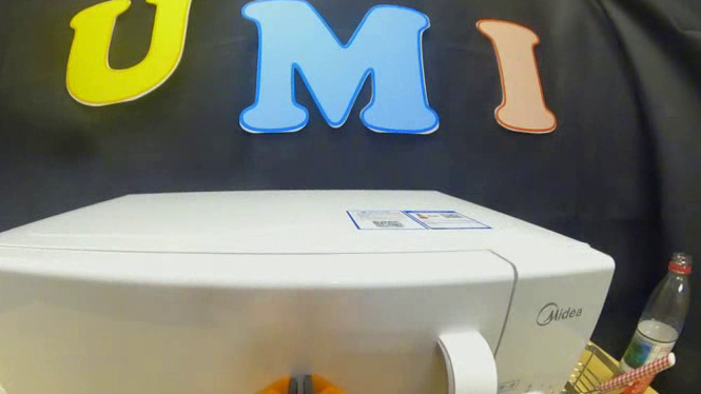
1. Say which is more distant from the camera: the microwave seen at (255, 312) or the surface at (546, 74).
surface at (546, 74)
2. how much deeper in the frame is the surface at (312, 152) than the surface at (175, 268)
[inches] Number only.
17.7
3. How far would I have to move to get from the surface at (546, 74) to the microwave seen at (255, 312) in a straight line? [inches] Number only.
30.0
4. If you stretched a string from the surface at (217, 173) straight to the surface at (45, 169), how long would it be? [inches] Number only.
14.5
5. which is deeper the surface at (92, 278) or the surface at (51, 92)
surface at (51, 92)
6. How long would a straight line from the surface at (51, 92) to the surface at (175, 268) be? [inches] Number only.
27.4
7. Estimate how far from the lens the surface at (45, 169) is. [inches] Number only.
18.7
